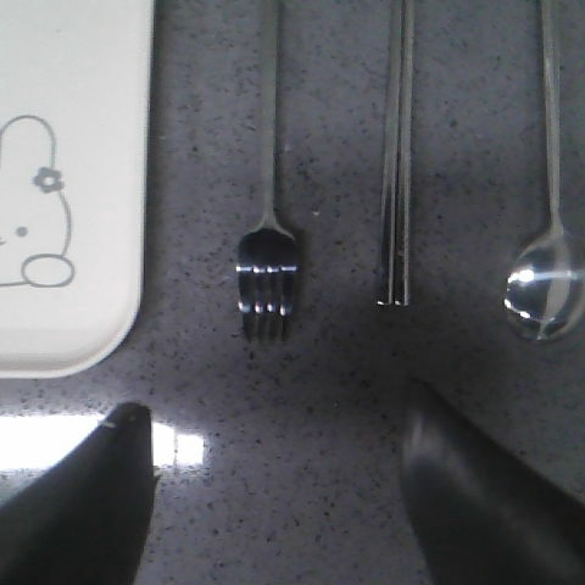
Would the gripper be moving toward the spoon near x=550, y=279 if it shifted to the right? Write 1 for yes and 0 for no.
1

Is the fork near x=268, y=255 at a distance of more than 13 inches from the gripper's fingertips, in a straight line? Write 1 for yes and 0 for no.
0

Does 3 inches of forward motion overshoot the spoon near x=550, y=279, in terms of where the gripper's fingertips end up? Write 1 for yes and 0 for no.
0

